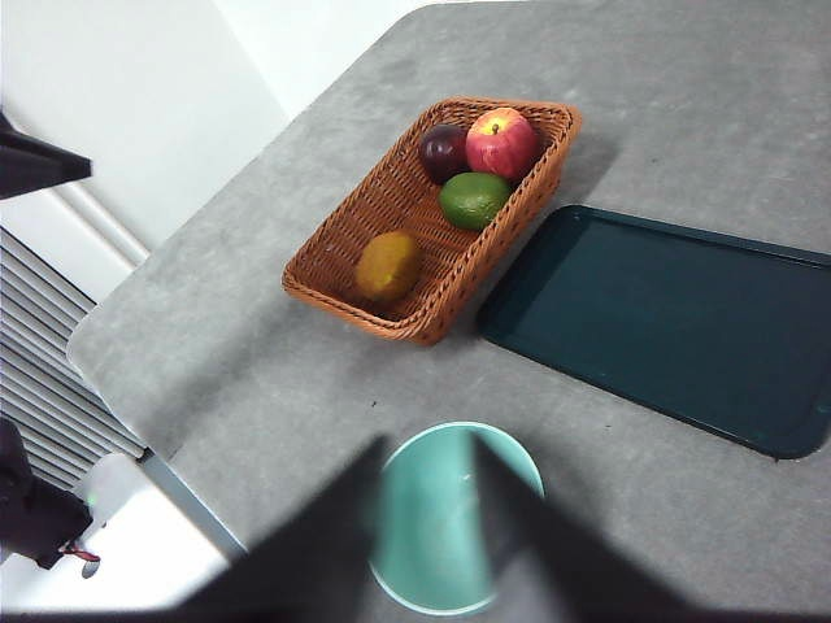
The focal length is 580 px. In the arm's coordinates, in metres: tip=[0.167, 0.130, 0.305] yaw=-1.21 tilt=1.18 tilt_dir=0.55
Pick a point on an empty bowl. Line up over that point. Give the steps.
Empty bowl: at (513, 454)
Spot straight below the gripper: below the image
Offset right in the image ≈ -0.042 m
Offset up in the image ≈ 0.136 m
Image right, in the arm's axes = (cos(yaw), sin(yaw)) = (cos(-1.21), sin(-1.21)) = (0.353, -0.936)
Image up, in the arm's axes = (-sin(yaw), cos(yaw)) = (0.936, 0.353)
Move = offset right × image right + offset up × image up = -0.042 × (0.353, -0.936) + 0.136 × (0.936, 0.353) = (0.112, 0.087) m
New position = tip + move = (0.167, 0.130) + (0.112, 0.087) = (0.279, 0.217) m
Length of the move = √(0.112² + 0.087²) = 0.142 m
Already lined up (within 0.02 m)? 0.142 ≥ 0.02, so no
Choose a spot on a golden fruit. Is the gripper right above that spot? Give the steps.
Golden fruit: at (386, 264)
Spot straight below the gripper: below the image
Offset right in the image ≈ -0.133 m
Offset up in the image ≈ 0.336 m
Image right, in the arm's axes = (cos(yaw), sin(yaw)) = (cos(-1.21), sin(-1.21)) = (0.353, -0.936)
Image up, in the arm's axes = (-sin(yaw), cos(yaw)) = (0.936, 0.353)
Move = offset right × image right + offset up × image up = -0.133 × (0.353, -0.936) + 0.336 × (0.936, 0.353) = (0.268, 0.243) m
New position = tip + move = (0.167, 0.130) + (0.268, 0.243) = (0.435, 0.373) m
Length of the move = √(0.268² + 0.243²) = 0.362 m
Lined up (within 0.02 m)? 0.362 ≥ 0.02, so no
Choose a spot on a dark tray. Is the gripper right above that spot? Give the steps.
Dark tray: at (677, 318)
Spot straight below the gripper: below the image
Offset right in the image ≈ 0.088 m
Offset up in the image ≈ 0.241 m
Image right, in the arm's axes = (cos(yaw), sin(yaw)) = (cos(-1.21), sin(-1.21)) = (0.353, -0.936)
Image up, in the arm's axes = (-sin(yaw), cos(yaw)) = (0.936, 0.353)
Move = offset right × image right + offset up × image up = 0.088 × (0.353, -0.936) + 0.241 × (0.936, 0.353) = (0.257, 0.003) m
New position = tip + move = (0.167, 0.130) + (0.257, 0.003) = (0.424, 0.133) m
Length of the move = √(0.257² + 0.003²) = 0.257 m
Lined up (within 0.02 m)? 0.257 ≥ 0.02, so no
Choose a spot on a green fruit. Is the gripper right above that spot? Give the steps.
Green fruit: at (471, 200)
Spot straight below the gripper: below the image
Offset right in the image ≈ -0.046 m
Offset up in the image ≈ 0.382 m
Image right, in the arm's axes = (cos(yaw), sin(yaw)) = (cos(-1.21), sin(-1.21)) = (0.353, -0.936)
Image up, in the arm's axes = (-sin(yaw), cos(yaw)) = (0.936, 0.353)
Move = offset right × image right + offset up × image up = -0.046 × (0.353, -0.936) + 0.382 × (0.936, 0.353) = (0.341, 0.178) m
New position = tip + move = (0.167, 0.130) + (0.341, 0.178) = (0.508, 0.308) m
Length of the move = √(0.341² + 0.178²) = 0.385 m
Lined up (within 0.02 m)? 0.385 ≥ 0.02, so no
